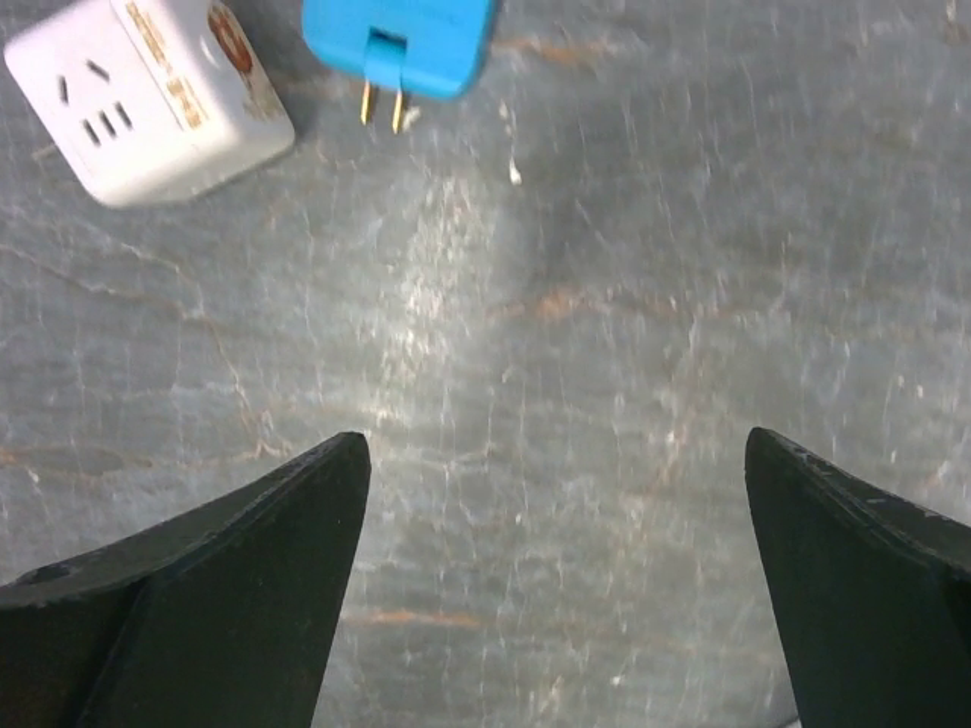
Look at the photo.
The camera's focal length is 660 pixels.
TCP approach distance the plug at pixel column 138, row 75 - 4.7 inches.
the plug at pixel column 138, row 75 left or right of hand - Left.
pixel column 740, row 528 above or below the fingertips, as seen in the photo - Below.
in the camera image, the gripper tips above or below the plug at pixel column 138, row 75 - Below.
